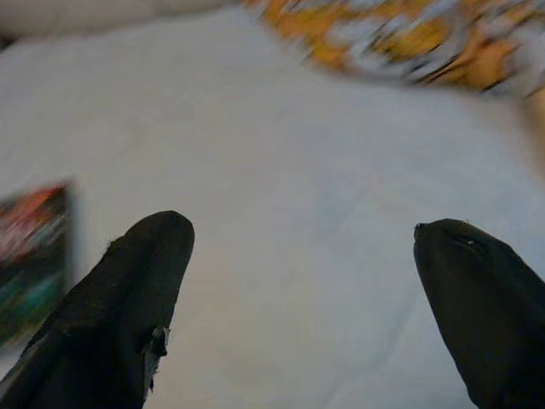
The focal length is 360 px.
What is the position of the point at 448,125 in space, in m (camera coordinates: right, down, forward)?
(0.232, -0.104, 0.466)

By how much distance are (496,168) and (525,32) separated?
9.49 inches

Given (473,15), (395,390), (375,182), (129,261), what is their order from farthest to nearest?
1. (473,15)
2. (375,182)
3. (395,390)
4. (129,261)

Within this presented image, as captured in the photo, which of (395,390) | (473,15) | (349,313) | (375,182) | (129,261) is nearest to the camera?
(129,261)

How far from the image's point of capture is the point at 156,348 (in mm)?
74

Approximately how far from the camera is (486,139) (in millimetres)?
435

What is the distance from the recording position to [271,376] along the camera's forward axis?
253 mm

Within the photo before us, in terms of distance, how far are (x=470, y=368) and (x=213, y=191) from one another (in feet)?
1.157

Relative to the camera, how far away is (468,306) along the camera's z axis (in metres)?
0.074

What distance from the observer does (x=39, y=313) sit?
0.286m

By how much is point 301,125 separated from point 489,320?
45.0 centimetres

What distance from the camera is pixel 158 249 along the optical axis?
7.9cm

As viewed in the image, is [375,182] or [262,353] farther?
[375,182]

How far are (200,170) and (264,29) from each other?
1.777 feet

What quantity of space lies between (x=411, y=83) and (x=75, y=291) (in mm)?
588

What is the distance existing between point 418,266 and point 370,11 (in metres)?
0.908

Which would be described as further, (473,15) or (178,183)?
(473,15)

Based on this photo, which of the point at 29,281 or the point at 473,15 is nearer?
the point at 29,281

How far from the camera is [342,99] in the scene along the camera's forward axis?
0.543 metres

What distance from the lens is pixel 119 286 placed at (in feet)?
0.210

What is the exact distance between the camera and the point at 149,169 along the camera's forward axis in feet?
1.459

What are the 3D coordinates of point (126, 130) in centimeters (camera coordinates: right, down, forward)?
(-21.3, -10.8, 52.2)

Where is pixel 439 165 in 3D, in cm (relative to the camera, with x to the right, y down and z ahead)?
(19.3, -4.5, 40.8)
